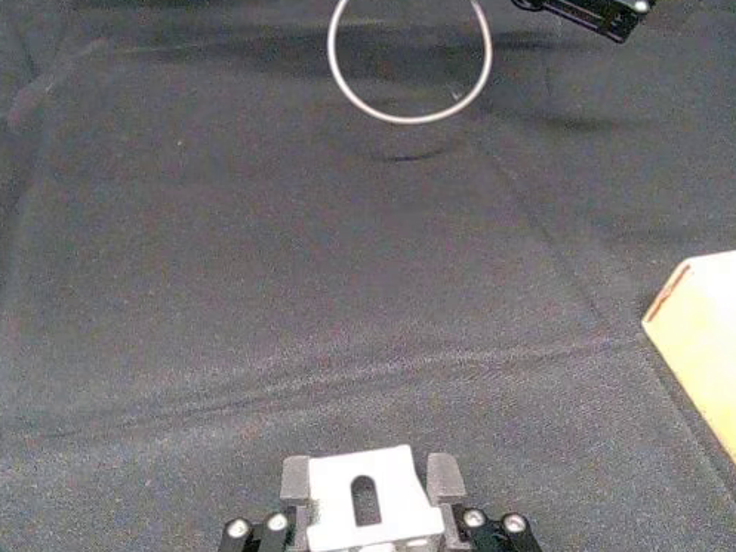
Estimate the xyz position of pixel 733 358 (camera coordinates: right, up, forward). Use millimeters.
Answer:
(127, -29, 211)

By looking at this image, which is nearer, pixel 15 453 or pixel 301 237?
pixel 15 453

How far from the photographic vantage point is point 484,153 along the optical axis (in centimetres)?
32.6

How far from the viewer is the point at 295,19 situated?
0.407 metres

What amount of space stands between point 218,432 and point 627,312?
0.179 meters

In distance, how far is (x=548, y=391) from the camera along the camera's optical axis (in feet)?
0.759

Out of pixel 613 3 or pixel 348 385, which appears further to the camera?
pixel 613 3

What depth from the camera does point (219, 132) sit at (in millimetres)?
320

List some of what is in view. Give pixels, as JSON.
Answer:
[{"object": "slotted bracket", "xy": [365, 508]}]

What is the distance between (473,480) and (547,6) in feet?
0.664

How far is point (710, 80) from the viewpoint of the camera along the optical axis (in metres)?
0.394

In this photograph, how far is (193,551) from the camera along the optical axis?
7.16 inches

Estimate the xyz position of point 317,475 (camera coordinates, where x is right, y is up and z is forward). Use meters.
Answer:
(-0.013, -0.052, 0.152)

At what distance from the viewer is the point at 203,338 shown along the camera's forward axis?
0.234 metres

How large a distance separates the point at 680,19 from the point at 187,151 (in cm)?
24.1

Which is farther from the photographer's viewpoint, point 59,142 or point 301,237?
point 59,142

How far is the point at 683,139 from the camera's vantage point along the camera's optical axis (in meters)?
0.349

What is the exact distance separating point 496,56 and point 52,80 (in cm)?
28.5
